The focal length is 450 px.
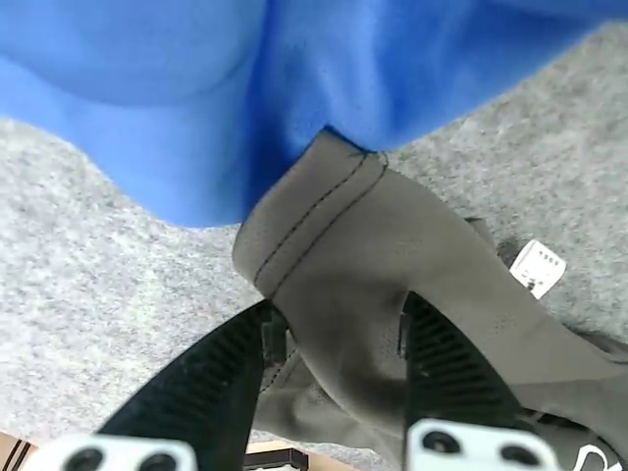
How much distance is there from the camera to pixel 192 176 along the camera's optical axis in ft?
0.288

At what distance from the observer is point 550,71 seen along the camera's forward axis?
109 mm

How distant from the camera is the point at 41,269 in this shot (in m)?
0.153

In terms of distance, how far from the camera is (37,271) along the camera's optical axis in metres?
0.154

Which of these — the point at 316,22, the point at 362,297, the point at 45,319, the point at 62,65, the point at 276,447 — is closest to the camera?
the point at 62,65

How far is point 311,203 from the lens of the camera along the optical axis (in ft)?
0.380

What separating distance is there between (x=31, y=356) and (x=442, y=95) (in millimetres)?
189

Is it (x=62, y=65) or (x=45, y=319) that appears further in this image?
(x=45, y=319)

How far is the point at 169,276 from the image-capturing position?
15.5 centimetres

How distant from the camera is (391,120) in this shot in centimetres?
9.7

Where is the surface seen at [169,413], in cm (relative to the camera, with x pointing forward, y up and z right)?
(8.4, -3.4, -2.5)

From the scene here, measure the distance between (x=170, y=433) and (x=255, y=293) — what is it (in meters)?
0.082

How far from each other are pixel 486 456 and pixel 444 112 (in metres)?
0.062

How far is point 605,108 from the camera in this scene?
0.115 meters

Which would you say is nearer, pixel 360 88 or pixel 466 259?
pixel 360 88

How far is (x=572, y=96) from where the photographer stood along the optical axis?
113mm

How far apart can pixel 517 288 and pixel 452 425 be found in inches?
2.85

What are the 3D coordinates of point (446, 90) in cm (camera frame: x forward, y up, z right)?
(8.5, 2.7, 2.7)

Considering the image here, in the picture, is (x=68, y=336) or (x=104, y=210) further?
(x=68, y=336)

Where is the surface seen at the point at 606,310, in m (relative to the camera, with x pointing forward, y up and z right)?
(0.166, -0.030, 0.113)

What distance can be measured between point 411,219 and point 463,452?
0.064 meters

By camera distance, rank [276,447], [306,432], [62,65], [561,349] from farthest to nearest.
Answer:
[276,447], [306,432], [561,349], [62,65]

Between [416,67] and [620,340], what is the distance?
0.520 ft
